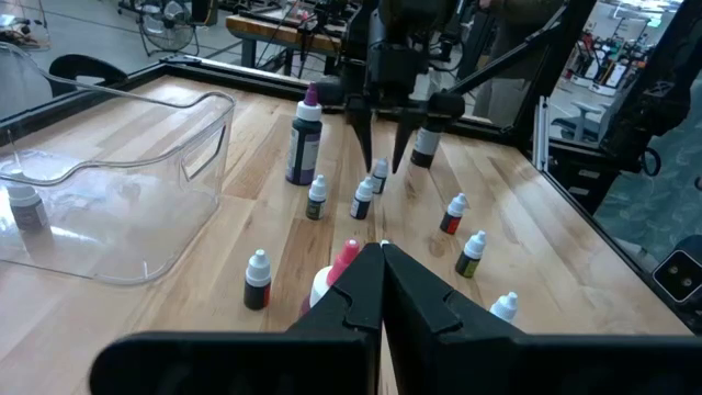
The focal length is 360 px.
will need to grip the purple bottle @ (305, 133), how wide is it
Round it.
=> ~0.03 metres
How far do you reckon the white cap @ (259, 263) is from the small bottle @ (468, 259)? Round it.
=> ~0.20 metres
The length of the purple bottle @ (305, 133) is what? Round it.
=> ~0.12 metres
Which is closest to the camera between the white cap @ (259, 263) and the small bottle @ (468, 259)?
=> the white cap
